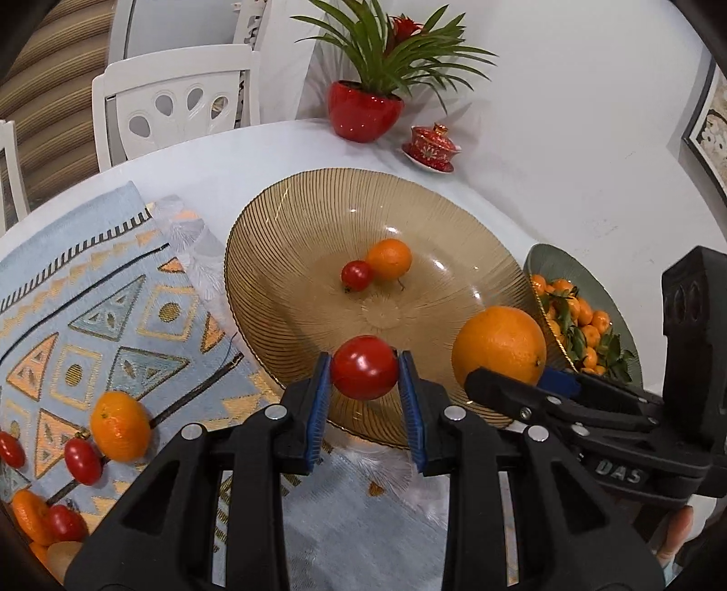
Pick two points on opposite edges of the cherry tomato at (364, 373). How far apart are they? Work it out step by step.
True size ≈ 2.8 cm
Opposite edges: (359, 335), (368, 400)
Size in pixels = √((368 − 359)² + (400 − 335)²) = 66 px
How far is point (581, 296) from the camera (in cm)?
35.8
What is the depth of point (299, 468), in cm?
6.5
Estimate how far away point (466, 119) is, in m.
0.488
